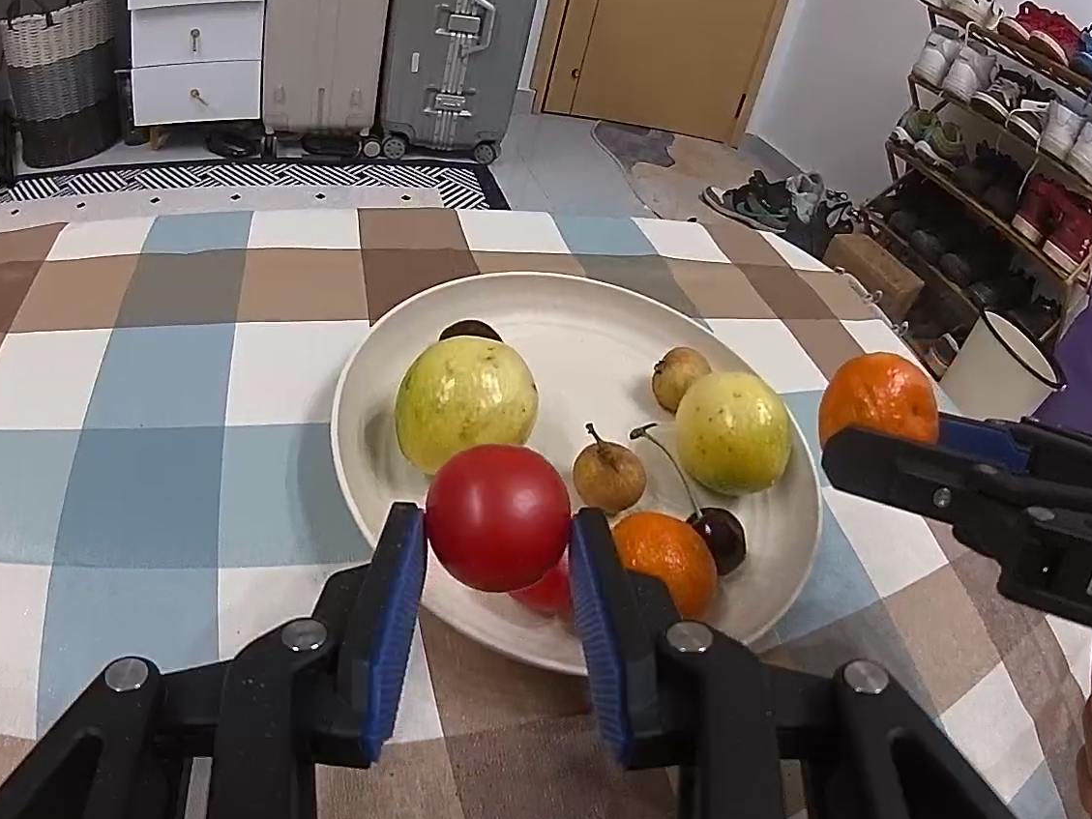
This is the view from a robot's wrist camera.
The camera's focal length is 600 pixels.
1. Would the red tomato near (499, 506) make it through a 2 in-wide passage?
yep
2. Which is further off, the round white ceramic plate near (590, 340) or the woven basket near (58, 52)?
the woven basket
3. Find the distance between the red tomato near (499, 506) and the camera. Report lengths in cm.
11.3 cm
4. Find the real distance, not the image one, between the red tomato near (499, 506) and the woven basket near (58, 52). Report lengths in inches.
63.2 in
